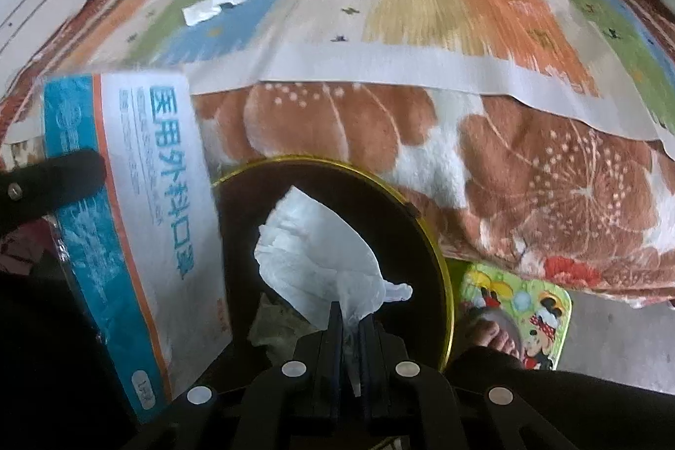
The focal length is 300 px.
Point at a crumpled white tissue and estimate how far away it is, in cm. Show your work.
Position in the image: (321, 262)
Endpoints: (292, 307), (358, 233)
Apparent size = sqrt((358 - 292)**2 + (307 - 233)**2) = 99 px
Real size ~ 4.3 cm
Depth = focal length * real size / apparent size = 300 * 4.3 / 99 = 13.0 cm
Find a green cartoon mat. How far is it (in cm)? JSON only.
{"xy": [523, 311], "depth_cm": 41.9}
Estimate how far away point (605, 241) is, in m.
0.209
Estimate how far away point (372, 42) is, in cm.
20.0
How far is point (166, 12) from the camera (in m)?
0.290
